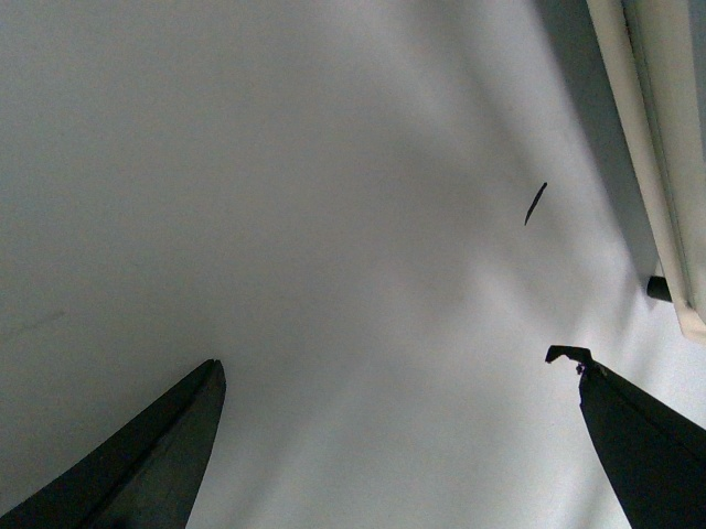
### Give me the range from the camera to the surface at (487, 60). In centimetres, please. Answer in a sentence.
From the lens, the surface at (487, 60) is about 14.3 centimetres away.

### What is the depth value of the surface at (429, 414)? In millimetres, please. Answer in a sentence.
The surface at (429, 414) lies at roughly 153 millimetres from the camera.

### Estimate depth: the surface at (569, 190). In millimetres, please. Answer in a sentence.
The surface at (569, 190) appears at a camera distance of 195 millimetres.

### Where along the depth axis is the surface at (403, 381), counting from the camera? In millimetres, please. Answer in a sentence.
The camera sees the surface at (403, 381) at a depth of 141 millimetres.

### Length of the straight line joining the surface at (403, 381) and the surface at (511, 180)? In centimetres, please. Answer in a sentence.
The vector from the surface at (403, 381) to the surface at (511, 180) has a length of 8.5 centimetres.

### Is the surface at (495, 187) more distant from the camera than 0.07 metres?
yes

